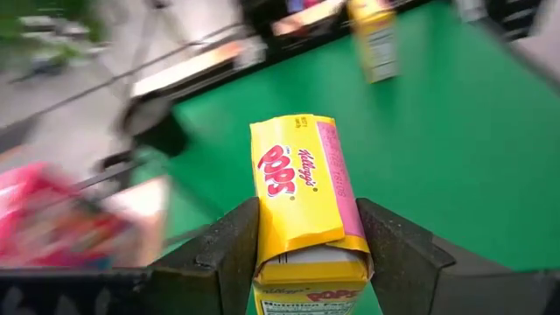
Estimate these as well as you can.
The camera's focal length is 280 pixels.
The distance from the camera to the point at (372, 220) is 8.9 cm.
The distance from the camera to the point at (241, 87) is 63.3 cm.
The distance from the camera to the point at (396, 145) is 41.8 cm.
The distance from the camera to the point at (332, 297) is 10.0 cm.
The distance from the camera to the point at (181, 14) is 328.7 cm.
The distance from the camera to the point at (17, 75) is 374.2 cm.
